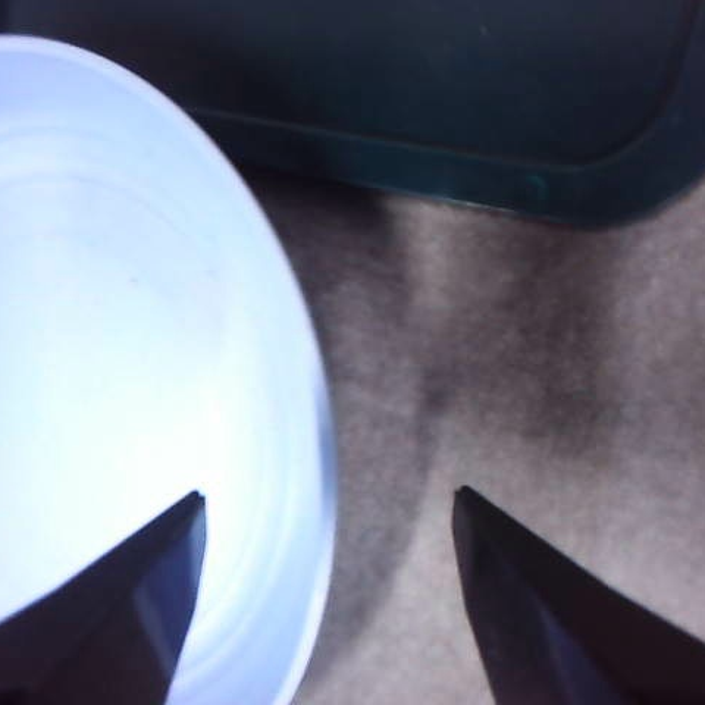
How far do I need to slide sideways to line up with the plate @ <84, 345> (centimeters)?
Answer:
I'd say 6.9 centimeters left.
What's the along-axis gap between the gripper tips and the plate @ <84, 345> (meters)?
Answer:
Something like 0.070 meters.
